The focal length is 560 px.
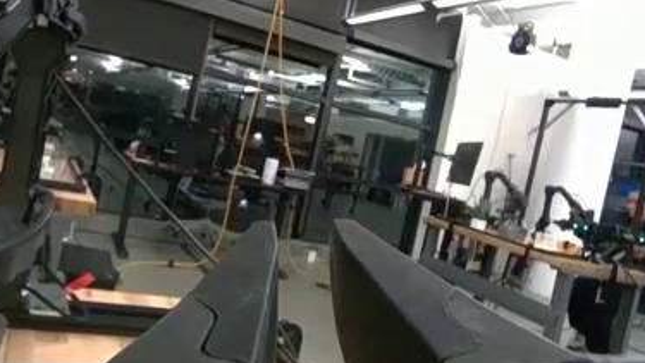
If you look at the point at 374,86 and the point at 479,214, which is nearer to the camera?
the point at 479,214

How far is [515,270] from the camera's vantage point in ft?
12.389

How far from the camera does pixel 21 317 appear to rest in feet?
2.258

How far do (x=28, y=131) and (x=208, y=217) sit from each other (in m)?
4.005

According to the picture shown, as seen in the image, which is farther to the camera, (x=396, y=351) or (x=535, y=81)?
(x=535, y=81)

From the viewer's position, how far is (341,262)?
0.096 metres

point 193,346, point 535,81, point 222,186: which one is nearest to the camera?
point 193,346

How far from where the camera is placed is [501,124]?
5113 millimetres

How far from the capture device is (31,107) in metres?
0.622

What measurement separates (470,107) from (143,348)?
5.328m

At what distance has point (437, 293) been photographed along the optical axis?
77mm

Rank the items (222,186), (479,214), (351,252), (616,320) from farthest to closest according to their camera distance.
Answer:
(222,186) > (479,214) > (616,320) > (351,252)

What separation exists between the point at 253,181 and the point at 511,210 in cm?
188.7

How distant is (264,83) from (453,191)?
1812mm

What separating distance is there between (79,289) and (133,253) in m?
3.358

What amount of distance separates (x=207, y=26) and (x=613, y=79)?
3.425m

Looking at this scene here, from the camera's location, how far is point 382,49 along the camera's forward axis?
17.265 ft

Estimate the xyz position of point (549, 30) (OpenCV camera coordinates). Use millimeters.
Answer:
(1937, -1309, 5000)

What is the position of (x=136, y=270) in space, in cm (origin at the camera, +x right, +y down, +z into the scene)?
(-123.2, 59.1, 363.5)

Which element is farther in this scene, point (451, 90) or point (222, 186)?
point (451, 90)

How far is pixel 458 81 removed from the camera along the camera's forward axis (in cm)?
521.3

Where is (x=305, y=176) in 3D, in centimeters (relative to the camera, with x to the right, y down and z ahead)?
(-15.4, -4.7, 465.3)

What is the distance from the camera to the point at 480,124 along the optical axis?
5.144 m
